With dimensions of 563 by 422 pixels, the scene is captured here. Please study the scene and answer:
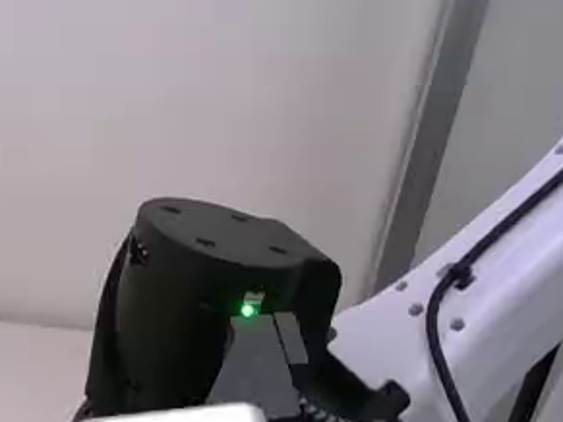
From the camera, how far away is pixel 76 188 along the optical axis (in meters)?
0.917

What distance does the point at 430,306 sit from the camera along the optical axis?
0.314 m

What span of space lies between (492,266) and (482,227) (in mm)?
22

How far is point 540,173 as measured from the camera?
346 millimetres

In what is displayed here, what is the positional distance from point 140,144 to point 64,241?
15.8cm

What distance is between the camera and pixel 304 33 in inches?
35.50

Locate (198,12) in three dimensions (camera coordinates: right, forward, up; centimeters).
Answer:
(-9.6, 87.4, 22.4)

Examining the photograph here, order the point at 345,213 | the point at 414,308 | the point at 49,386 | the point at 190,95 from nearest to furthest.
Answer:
1. the point at 414,308
2. the point at 49,386
3. the point at 190,95
4. the point at 345,213

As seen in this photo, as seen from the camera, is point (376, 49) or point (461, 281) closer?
point (461, 281)

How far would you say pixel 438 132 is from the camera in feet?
3.029

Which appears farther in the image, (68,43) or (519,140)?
(519,140)

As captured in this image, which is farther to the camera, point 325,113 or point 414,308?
point 325,113

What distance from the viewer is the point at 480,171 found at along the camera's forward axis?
3.129ft

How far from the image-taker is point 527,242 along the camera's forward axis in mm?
324

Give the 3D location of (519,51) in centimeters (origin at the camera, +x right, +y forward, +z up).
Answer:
(26.8, 90.9, 17.9)

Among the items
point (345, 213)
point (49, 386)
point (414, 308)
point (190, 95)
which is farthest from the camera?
point (345, 213)

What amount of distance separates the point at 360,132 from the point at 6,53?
429mm

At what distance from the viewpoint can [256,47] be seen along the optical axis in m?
0.898

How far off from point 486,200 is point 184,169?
1.223 ft

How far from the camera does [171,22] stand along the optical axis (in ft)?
2.863

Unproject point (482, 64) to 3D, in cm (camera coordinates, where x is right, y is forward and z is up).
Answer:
(22.7, 90.9, 16.5)

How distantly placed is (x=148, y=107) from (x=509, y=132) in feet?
1.415

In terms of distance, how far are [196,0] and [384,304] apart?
625 millimetres
